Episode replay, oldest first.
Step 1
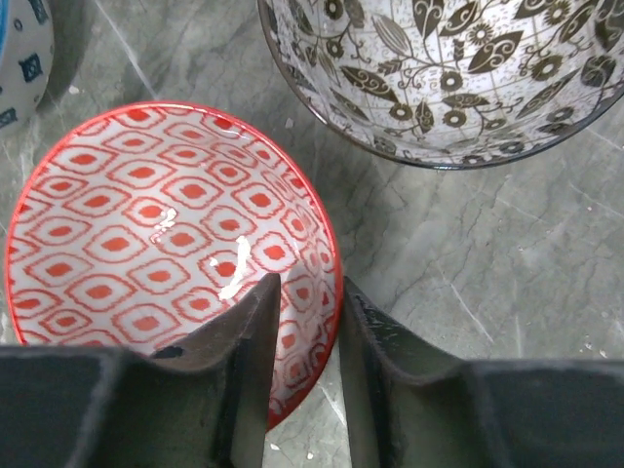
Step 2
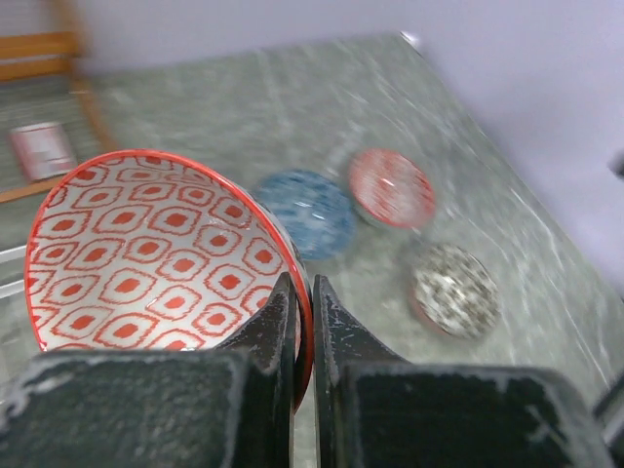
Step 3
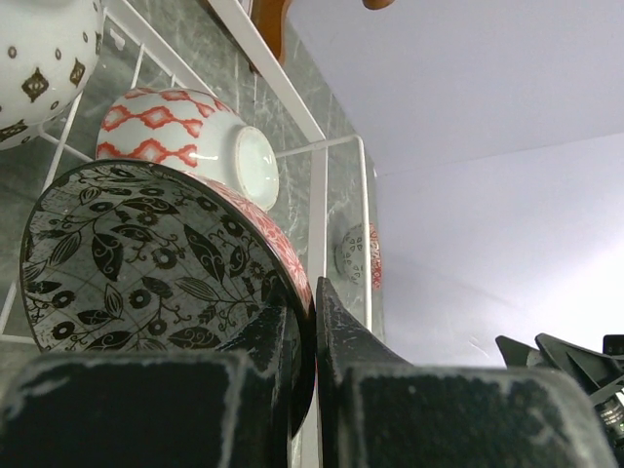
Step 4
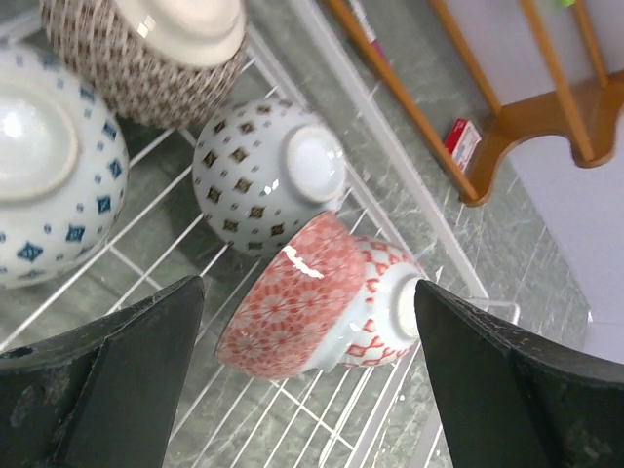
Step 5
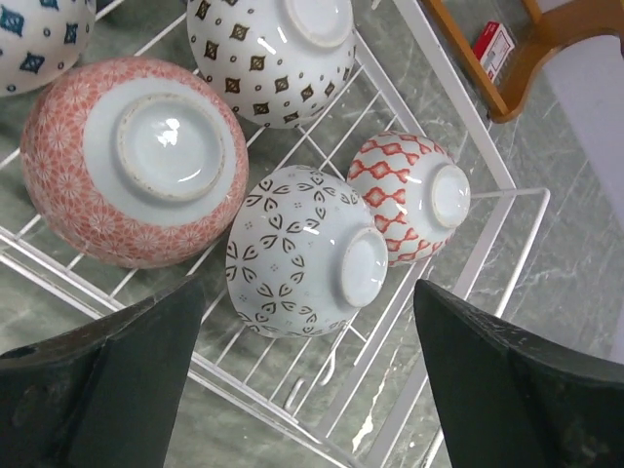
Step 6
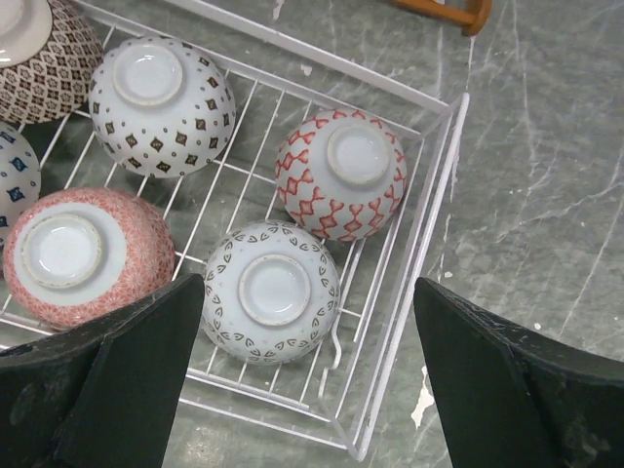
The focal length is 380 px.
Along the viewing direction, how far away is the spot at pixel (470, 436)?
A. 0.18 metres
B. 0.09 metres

B

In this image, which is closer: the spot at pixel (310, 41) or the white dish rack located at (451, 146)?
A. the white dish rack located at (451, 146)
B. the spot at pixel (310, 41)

A

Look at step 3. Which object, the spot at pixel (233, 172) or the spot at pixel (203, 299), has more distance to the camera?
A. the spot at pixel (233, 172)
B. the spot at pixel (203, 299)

A

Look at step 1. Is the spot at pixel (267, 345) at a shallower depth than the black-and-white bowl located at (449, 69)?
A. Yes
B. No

A

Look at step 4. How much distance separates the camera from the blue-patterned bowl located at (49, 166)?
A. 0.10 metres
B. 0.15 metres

B

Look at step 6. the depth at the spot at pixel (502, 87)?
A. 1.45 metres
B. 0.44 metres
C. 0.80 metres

B

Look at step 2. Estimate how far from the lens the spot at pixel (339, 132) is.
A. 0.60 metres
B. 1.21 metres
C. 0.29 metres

A

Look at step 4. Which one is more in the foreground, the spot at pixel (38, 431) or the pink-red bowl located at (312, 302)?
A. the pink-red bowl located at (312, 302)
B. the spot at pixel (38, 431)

B

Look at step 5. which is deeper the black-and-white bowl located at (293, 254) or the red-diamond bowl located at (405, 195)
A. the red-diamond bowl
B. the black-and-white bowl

A

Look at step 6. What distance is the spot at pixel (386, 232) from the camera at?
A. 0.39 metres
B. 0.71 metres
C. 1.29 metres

A

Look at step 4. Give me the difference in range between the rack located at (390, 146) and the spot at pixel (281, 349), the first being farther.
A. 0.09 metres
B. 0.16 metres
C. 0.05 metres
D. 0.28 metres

A

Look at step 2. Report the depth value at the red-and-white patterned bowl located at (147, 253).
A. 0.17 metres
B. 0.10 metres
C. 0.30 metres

A

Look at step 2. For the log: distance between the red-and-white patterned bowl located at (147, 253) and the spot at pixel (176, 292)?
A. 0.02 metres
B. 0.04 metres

A

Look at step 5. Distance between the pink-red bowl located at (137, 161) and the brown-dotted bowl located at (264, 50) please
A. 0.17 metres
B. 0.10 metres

B

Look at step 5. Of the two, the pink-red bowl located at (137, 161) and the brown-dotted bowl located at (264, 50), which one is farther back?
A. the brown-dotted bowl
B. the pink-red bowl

A

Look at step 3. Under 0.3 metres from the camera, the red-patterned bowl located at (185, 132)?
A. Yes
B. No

A

